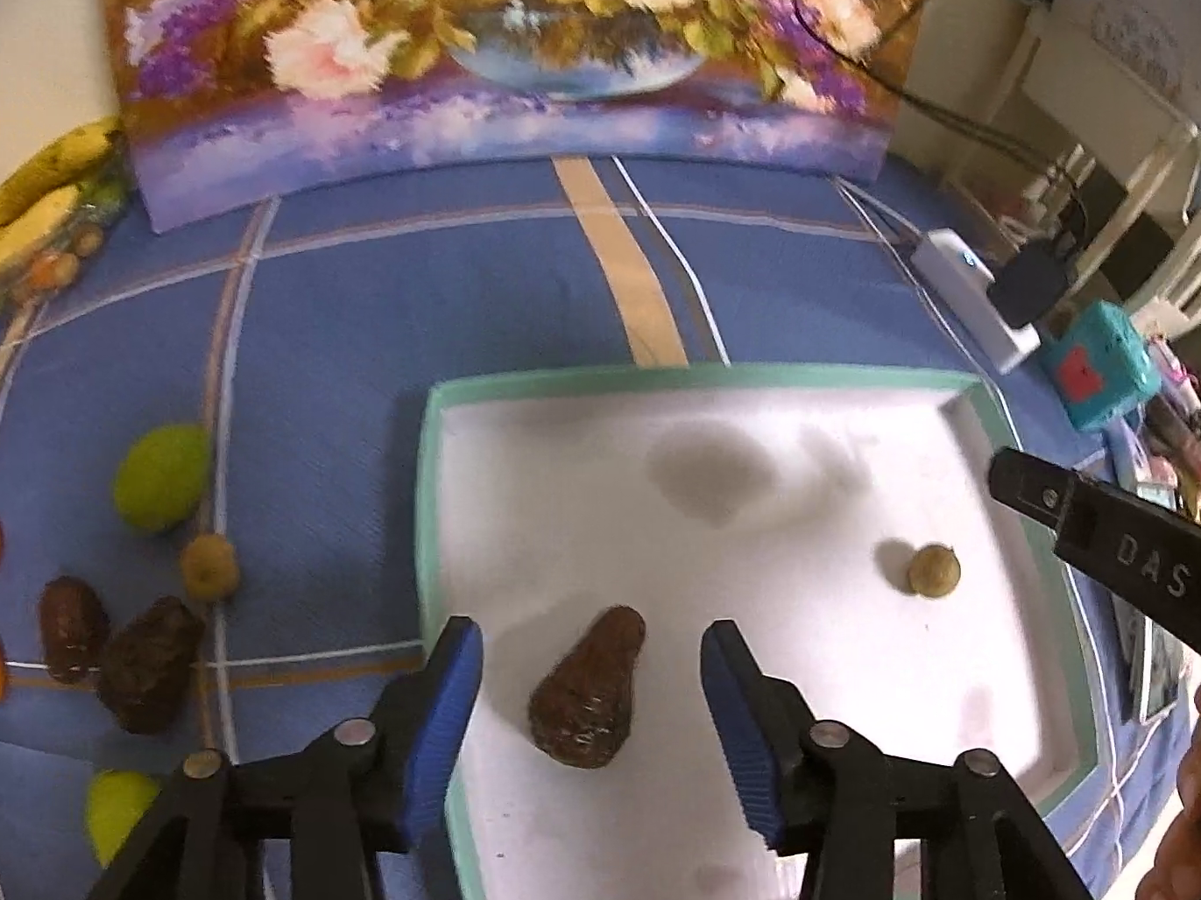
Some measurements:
If I'm facing the camera, should I look to my left or right of the dark brown pear-shaped fruit at (589, 699) to find the tan fruit at (933, 570)? Answer: left
Which side of the dark brown pear-shaped fruit at (589, 699), right or left, should a spoon go if it must sit between the dark brown pear-shaped fruit at (589, 699) and the tan fruit at (933, 570) in the picture? Answer: right
